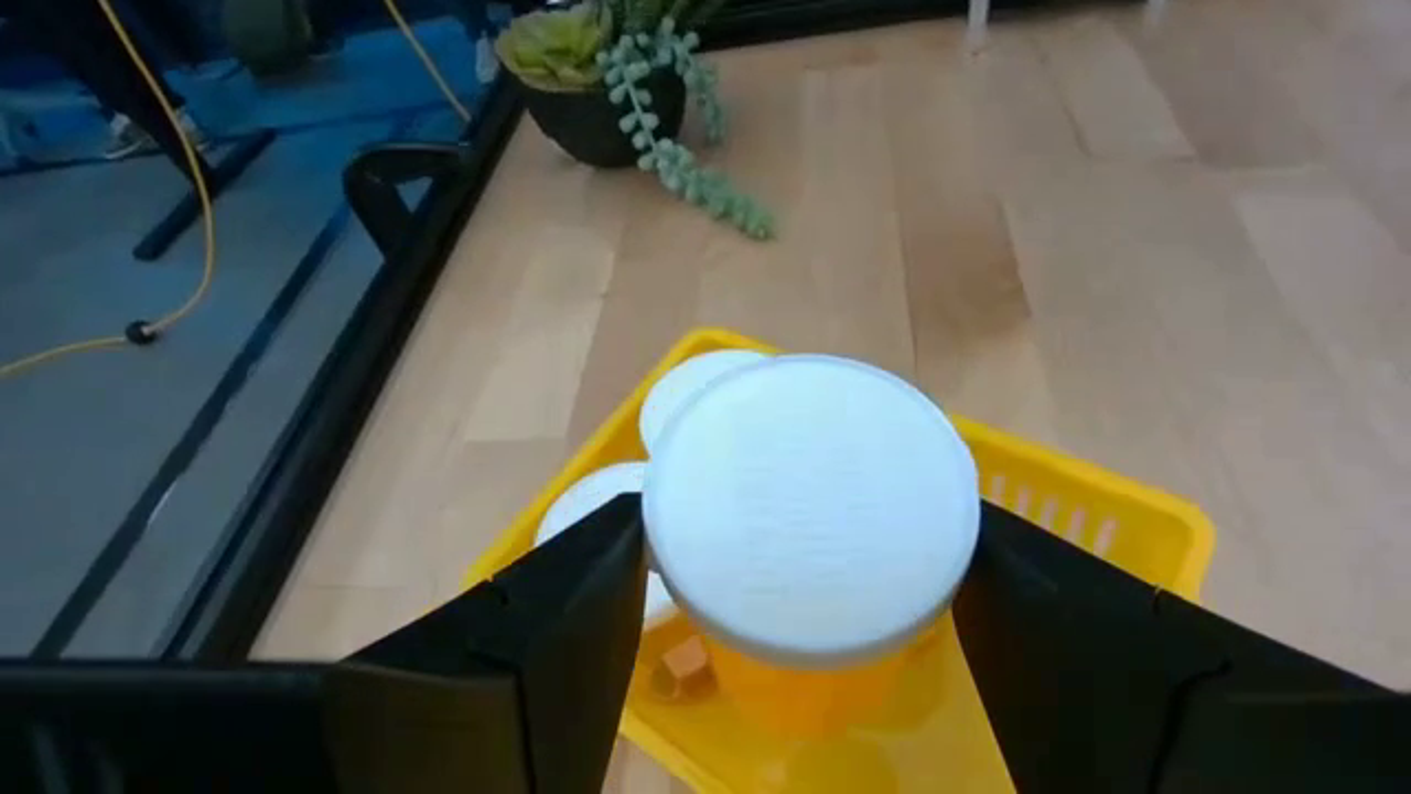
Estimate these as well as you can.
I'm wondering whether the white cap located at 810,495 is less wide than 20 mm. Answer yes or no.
no
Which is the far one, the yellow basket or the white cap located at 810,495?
The yellow basket, it's more distant.
